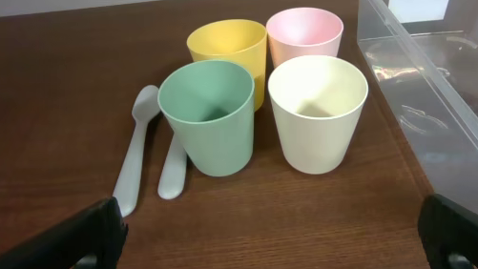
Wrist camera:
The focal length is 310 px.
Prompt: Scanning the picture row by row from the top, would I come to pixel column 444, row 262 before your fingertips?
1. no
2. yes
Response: 1. no

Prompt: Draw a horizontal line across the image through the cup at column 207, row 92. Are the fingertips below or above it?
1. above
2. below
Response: 2. below

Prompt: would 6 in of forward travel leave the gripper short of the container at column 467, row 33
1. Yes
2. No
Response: 1. Yes

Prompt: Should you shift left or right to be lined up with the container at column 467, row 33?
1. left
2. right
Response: 2. right

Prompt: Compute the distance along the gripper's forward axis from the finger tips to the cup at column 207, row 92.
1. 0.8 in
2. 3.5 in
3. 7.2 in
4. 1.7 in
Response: 3. 7.2 in

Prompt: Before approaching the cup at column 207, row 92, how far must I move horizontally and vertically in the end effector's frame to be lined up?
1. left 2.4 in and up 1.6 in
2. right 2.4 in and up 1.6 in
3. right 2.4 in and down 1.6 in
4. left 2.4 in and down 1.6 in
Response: 4. left 2.4 in and down 1.6 in

